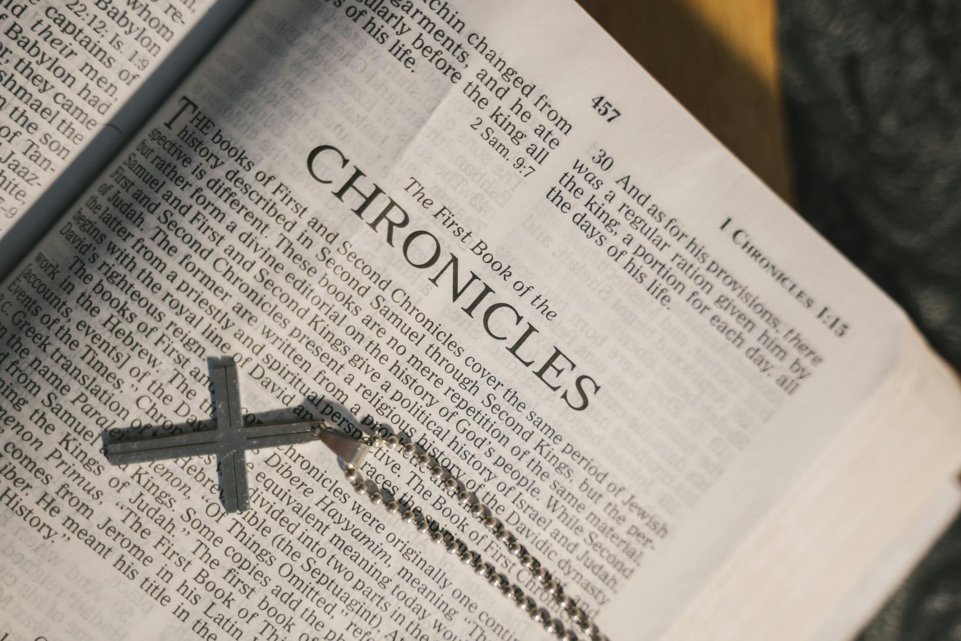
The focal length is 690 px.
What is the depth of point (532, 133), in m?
0.127
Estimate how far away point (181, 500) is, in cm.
12.5
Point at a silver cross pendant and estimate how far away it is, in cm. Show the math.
Location: (233, 439)
Edge pixels: (107, 445), (362, 441)
Span in pixels = sqrt((362 - 107)**2 + (445 - 441)**2) = 255 px
Physical span ~ 4.6 cm
Depth = focal length * physical span / span in pixels = 690 * 4.6 / 255 = 12.4 cm
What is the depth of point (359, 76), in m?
0.124
